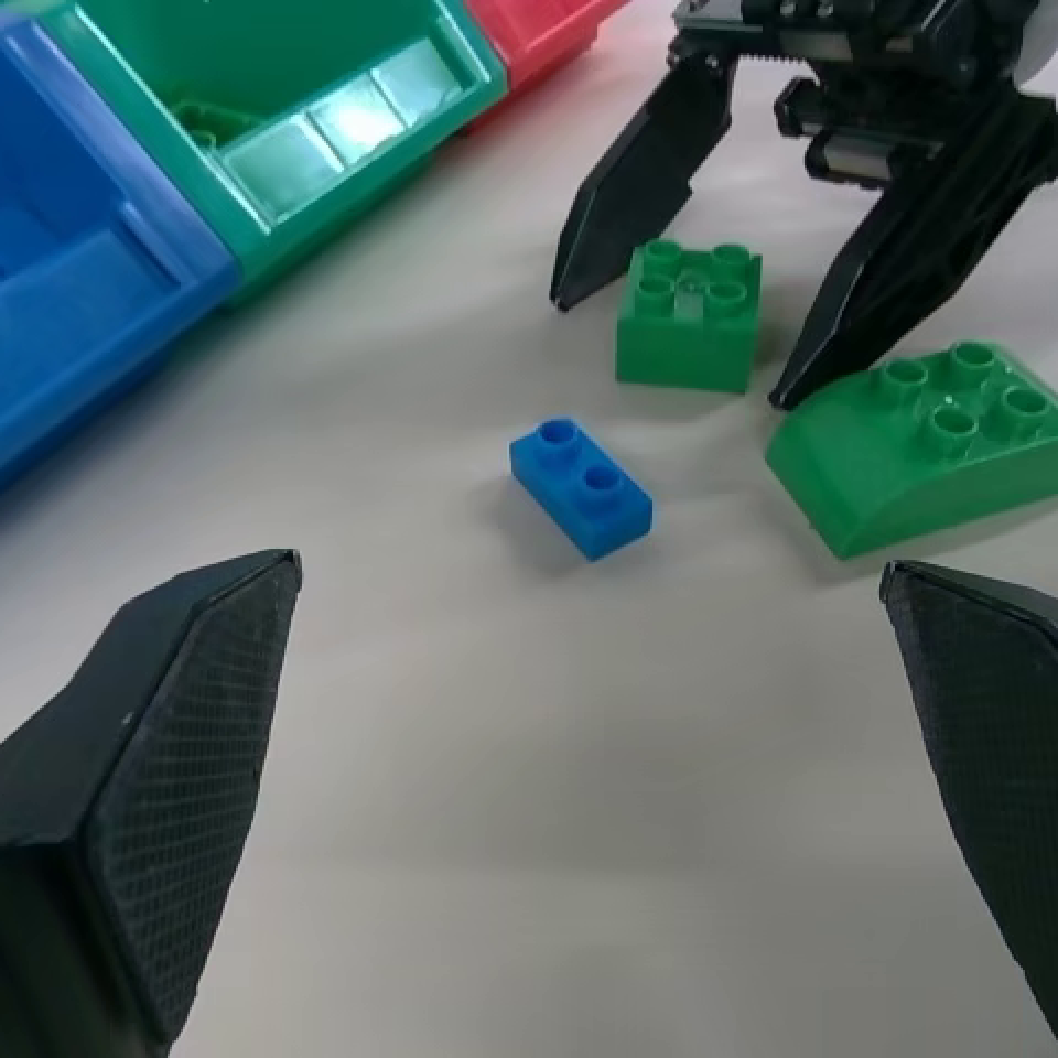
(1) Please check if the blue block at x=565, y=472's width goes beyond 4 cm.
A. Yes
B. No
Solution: B
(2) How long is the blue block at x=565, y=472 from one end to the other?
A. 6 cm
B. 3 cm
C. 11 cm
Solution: B
